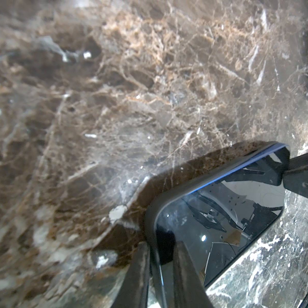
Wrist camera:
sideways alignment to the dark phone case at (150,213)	Left: 4 mm.
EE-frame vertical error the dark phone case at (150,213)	Up: 20 mm.
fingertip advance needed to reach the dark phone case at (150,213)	8 mm.
